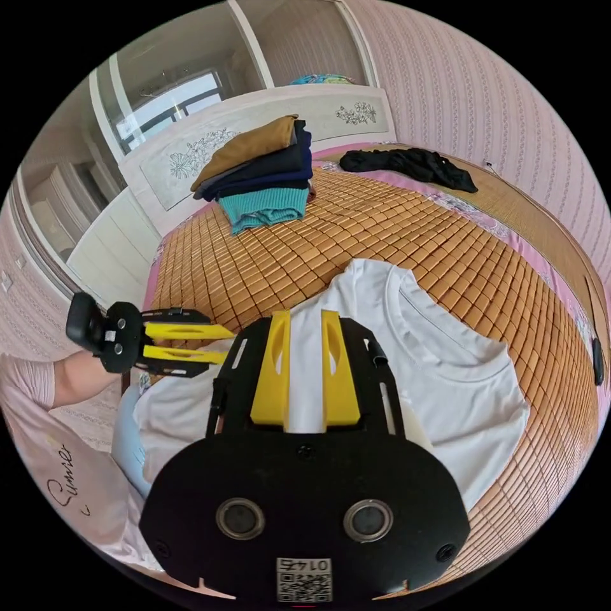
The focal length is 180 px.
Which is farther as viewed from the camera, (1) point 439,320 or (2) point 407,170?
(2) point 407,170

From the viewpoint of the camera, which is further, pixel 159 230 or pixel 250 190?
pixel 159 230

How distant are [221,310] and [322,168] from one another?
76.3 cm

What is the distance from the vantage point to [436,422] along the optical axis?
140 millimetres

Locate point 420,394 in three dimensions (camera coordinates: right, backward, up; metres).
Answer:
(0.127, -0.163, -0.093)

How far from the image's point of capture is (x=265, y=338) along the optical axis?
3.57 inches

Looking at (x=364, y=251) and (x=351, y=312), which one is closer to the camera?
(x=351, y=312)

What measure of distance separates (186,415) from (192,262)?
1.280 feet

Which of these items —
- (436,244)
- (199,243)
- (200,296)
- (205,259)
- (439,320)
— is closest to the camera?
(439,320)

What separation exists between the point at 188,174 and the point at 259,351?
39.29 inches

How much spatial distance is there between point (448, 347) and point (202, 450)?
0.815 ft

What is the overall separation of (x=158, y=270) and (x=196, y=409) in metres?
0.54

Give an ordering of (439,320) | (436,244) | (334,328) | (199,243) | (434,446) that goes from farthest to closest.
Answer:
(199,243)
(436,244)
(439,320)
(434,446)
(334,328)

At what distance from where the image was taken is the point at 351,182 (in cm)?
49.3

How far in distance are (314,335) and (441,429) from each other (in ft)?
0.64

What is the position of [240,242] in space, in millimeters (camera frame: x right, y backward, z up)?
(-169, -413, 173)

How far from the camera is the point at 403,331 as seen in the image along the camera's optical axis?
8.10 inches

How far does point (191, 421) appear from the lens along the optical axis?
192 millimetres

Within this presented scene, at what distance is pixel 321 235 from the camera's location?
1.123 ft

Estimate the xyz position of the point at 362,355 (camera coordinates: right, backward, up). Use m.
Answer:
(0.026, -0.081, -0.021)

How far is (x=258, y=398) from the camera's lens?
0.06 m

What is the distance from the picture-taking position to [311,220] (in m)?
0.39

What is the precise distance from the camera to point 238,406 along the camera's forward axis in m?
0.06
